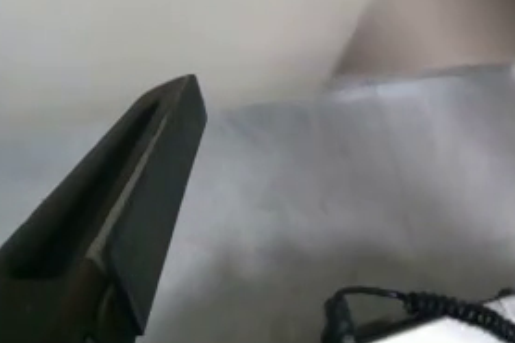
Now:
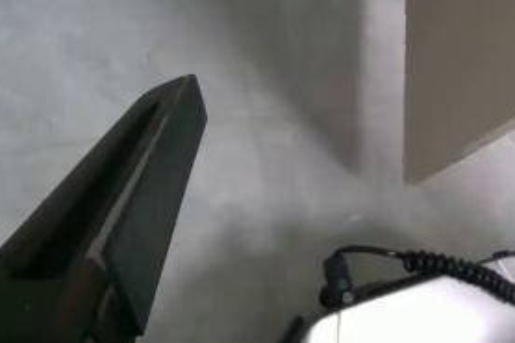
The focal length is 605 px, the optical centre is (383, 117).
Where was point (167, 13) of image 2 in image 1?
[344, 162]
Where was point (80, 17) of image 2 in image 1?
[268, 173]
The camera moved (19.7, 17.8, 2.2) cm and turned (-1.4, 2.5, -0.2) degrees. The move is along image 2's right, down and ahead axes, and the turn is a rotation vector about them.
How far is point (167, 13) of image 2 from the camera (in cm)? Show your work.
In image 1: (344, 162)
Lens distortion: small
With the camera's turn undone = (344, 162) rotated by (1.4, -2.5, 0.2) degrees = (317, 147)
Parallax in x = 317 - 167 = 150 px
Pixels from centre = 317 - 383 = -66 px
Depth = (focal length * move right - pixels from centre * move ahead) / parallax = (605 * 19.7 - (-66) * 2.2) / 150 = (11918.5 - (-145.2)) / 150 = 12063.7 / 150 = 80.4 cm
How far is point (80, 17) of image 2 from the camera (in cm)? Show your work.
In image 1: (268, 173)
Lens distortion: small
With the camera's turn undone = (268, 173) rotated by (1.4, -2.5, 0.2) degrees = (240, 158)
Parallax in x = 240 - 80 = 160 px
Pixels from centre = 240 - 383 = -143 px
Depth = (focal length * move right - pixels from centre * move ahead) / parallax = (605 * 19.7 - (-143) * 2.2) / 160 = (11918.5 - (-314.6)) / 160 = 12233.1 / 160 = 76.5 cm
